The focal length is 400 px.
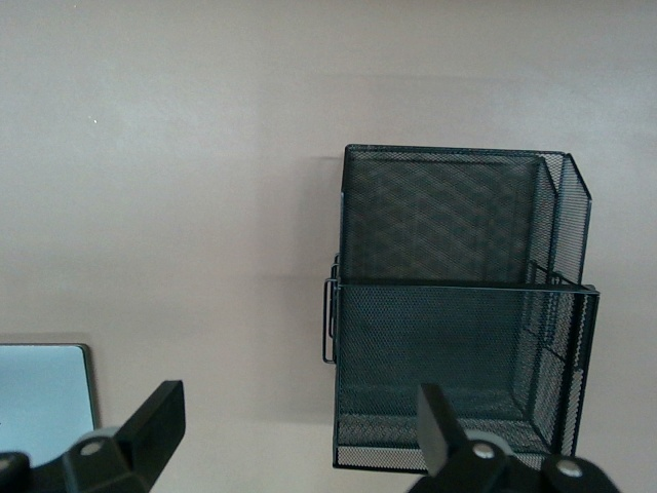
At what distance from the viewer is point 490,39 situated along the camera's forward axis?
0.476 meters

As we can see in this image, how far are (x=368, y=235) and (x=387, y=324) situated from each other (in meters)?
0.124

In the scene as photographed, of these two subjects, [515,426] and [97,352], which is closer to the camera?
[515,426]

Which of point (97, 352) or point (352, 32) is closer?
point (352, 32)

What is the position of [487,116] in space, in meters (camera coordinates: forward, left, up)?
(0.492, -0.194, 0.164)

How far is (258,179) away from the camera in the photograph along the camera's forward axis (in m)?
0.514

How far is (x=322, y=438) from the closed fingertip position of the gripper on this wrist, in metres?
0.466

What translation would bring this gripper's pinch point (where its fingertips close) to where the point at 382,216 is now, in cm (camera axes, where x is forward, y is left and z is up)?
(35.0, -7.7, 10.1)

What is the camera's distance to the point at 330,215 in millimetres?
519

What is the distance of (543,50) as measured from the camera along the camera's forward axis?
0.476 m

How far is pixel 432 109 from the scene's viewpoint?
1.616 feet

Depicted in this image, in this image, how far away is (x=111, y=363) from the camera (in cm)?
56.7

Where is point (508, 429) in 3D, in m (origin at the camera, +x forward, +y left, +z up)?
(0.473, -0.213, -0.218)

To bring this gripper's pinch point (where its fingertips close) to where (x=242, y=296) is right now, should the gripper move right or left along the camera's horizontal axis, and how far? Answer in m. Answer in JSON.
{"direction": "left", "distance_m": 0.110}

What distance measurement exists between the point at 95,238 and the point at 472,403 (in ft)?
1.848

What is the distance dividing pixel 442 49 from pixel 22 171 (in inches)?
22.27

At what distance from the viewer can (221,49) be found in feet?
1.602

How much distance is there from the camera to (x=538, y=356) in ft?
1.559

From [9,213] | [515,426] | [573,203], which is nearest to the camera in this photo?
[573,203]

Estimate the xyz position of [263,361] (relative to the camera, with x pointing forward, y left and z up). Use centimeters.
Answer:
(55.8, 9.5, -15.9)

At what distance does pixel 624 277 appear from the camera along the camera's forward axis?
52.0 centimetres

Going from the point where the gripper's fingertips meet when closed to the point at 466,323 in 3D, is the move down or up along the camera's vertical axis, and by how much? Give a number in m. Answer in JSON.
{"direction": "down", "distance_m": 0.041}

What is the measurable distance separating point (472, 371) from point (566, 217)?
0.243 metres

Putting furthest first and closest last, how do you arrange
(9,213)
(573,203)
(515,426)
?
(9,213), (515,426), (573,203)

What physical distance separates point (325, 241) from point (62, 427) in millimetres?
480

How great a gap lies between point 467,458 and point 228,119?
48.4 centimetres
